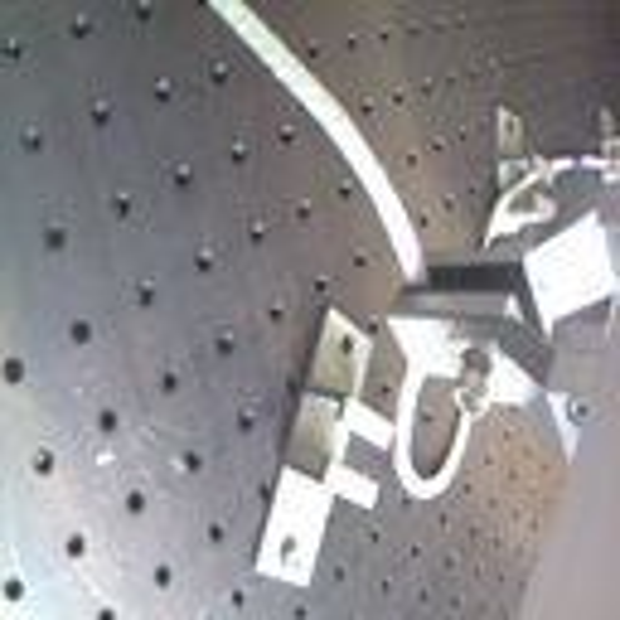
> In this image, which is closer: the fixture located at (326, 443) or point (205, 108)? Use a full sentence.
The fixture located at (326, 443) and point (205, 108) differ in depth, and the closer of them is point (205, 108).
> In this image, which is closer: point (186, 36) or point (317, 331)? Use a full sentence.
Point (186, 36) and point (317, 331) differ in depth, and the closer of them is point (186, 36).
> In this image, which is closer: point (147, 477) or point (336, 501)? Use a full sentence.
Point (147, 477) and point (336, 501) differ in depth, and the closer of them is point (147, 477).
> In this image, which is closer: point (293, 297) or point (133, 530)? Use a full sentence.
Point (293, 297) and point (133, 530) differ in depth, and the closer of them is point (133, 530).
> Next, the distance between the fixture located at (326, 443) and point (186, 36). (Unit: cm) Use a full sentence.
A string stretched from the fixture located at (326, 443) to point (186, 36) would measure 13.7 cm.
